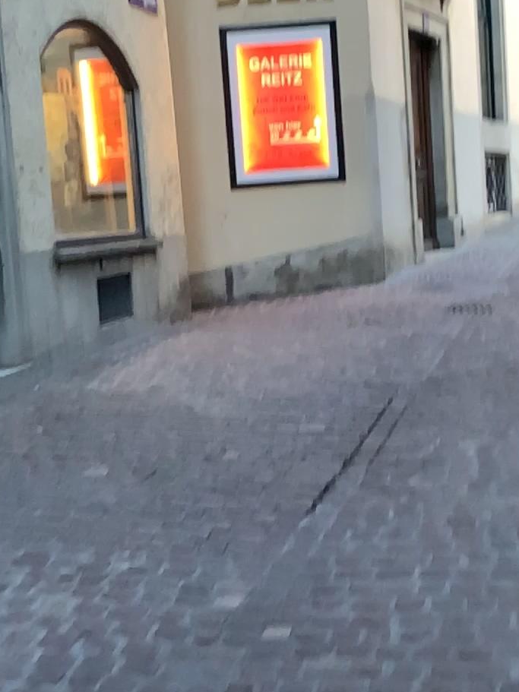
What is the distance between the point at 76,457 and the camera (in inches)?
193

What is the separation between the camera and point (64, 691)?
299cm

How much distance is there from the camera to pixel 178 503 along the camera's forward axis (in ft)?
14.3

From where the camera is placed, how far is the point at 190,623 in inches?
131

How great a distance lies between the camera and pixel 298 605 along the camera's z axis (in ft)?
11.1

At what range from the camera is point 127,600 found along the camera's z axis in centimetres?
353
